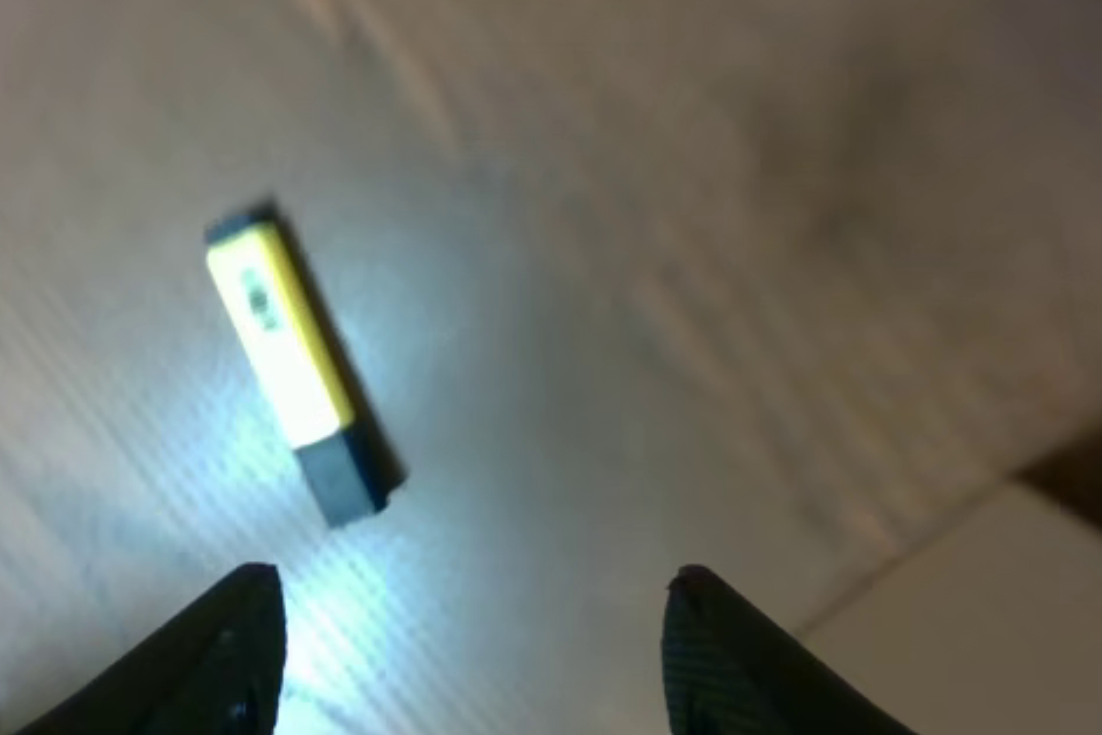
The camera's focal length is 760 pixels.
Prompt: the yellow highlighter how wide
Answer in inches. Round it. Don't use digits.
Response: one inch

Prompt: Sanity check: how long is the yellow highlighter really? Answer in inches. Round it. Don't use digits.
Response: five inches

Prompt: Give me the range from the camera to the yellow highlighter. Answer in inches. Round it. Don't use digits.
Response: ten inches

